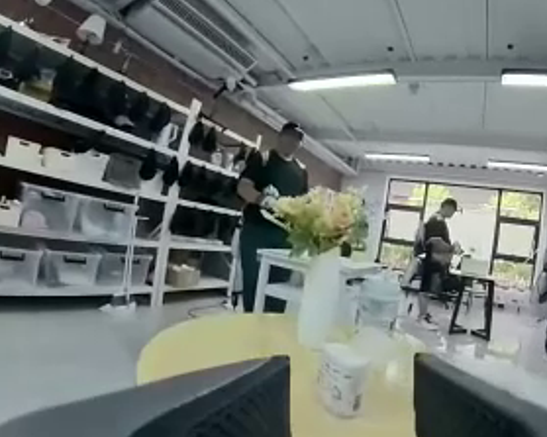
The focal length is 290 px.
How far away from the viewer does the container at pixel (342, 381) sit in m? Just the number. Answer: 0.32
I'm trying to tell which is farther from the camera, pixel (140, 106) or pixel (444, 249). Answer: pixel (444, 249)
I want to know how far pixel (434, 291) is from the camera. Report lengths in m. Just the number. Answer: 3.22
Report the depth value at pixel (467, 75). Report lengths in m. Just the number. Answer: 2.30
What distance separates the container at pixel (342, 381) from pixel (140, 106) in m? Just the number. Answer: 2.72
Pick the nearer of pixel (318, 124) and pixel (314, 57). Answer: pixel (314, 57)
